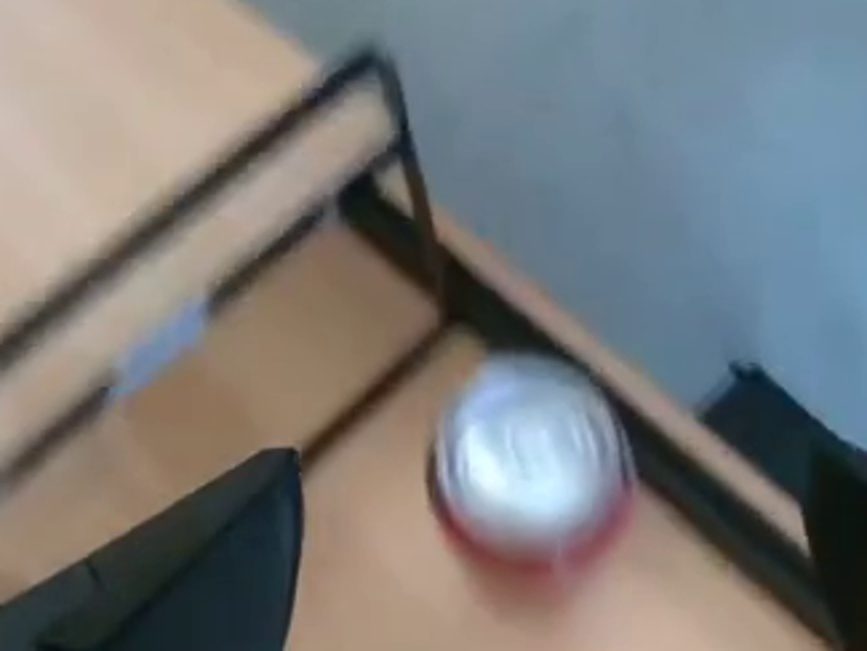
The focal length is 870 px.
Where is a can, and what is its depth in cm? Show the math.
Location: (529, 449)
Edge pixels: (433, 445), (632, 481)
Apparent size = √((632 − 433)² + (481 − 445)²) = 202 px
Physical size ≈ 6.1 cm
Depth = focal length × physical size / apparent size = 870 × 6.1 / 202 = 26.3 cm
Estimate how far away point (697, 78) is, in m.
1.51
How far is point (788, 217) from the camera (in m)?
1.38
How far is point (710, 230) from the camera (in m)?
1.38
